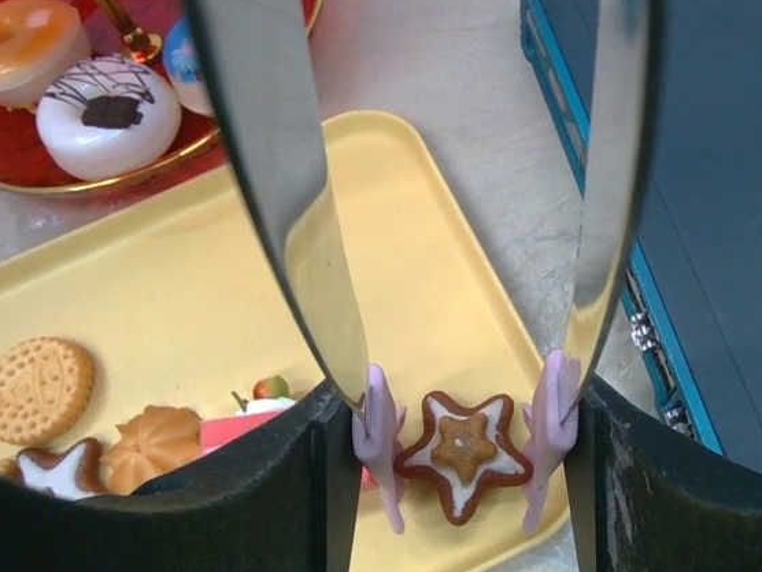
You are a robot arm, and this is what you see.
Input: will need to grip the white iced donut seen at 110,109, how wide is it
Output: Roughly 6 cm.
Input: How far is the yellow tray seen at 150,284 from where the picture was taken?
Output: That's 28 cm.
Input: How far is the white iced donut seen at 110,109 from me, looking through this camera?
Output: Maybe 29 cm.
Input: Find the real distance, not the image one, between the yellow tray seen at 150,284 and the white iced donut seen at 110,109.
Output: The distance is about 9 cm.
